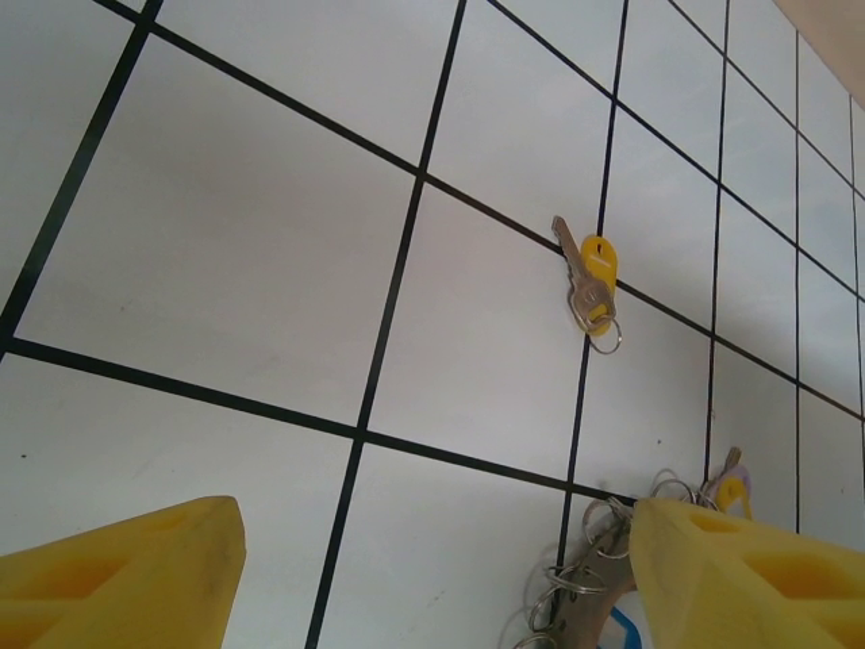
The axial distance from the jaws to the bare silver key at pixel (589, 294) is 16 cm.
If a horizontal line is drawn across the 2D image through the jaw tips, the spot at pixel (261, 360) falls above it.
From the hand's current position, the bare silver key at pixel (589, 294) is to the right.
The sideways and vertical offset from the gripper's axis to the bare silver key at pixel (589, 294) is 7 cm to the right and 2 cm down.
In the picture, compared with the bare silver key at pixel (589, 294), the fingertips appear lower.
